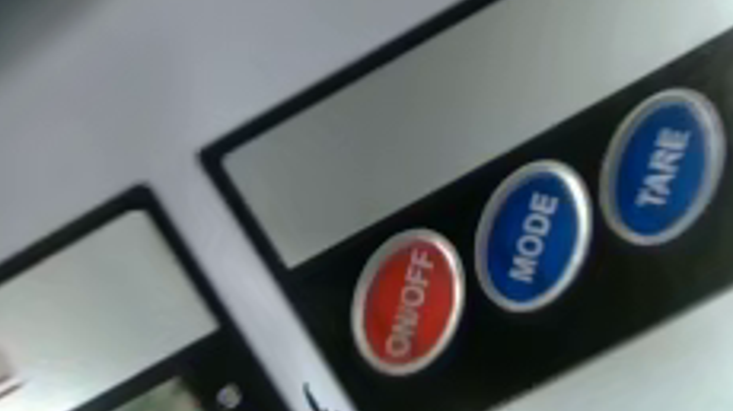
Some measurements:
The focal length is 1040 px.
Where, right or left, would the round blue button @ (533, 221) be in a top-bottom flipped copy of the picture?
right
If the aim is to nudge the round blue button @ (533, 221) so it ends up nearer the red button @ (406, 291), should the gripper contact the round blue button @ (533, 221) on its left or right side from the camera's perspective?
right
